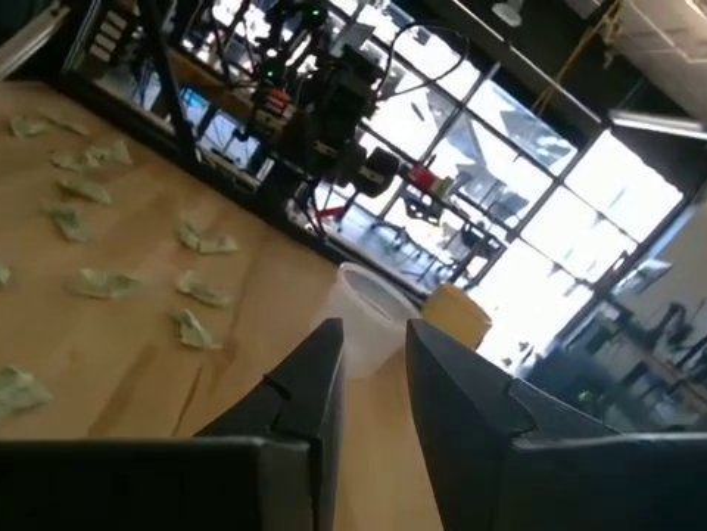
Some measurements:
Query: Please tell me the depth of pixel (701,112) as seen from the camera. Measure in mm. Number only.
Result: 3927
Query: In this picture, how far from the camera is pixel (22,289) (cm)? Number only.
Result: 31.5
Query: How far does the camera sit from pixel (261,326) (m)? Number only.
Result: 0.473
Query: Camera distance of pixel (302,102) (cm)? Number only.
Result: 57.4
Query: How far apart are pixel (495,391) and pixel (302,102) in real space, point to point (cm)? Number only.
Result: 55.1
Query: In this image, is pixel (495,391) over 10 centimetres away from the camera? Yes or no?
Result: no
